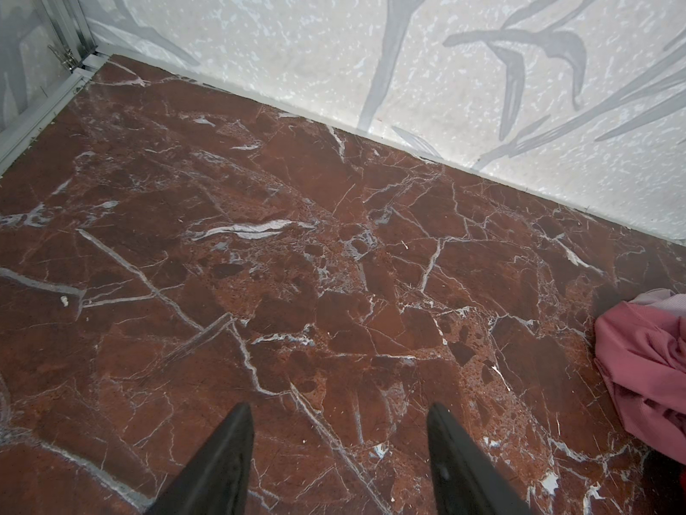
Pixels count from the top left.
Between pixel 100,192 and pixel 365,498, the one lying at greater depth is pixel 100,192.
In this image, the depth of pixel 608,167 is roughly 46.6 cm.
The scene depth at pixel 470,356 is 30.9 cm.
